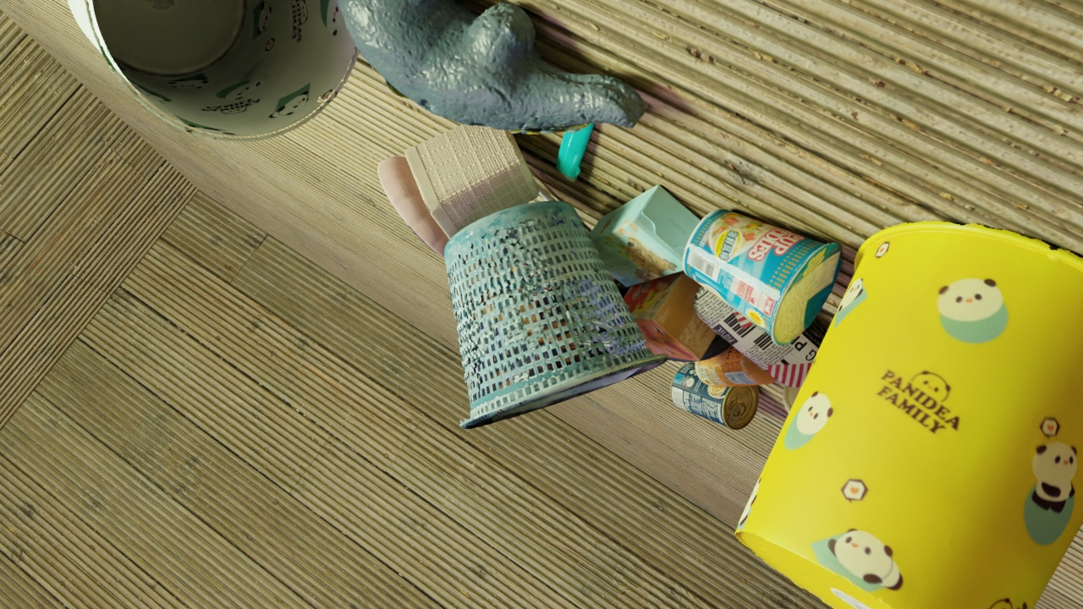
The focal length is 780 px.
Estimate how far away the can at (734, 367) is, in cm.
98.3
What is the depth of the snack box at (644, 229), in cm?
82.9
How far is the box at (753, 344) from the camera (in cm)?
79.7
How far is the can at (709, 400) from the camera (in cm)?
114.7
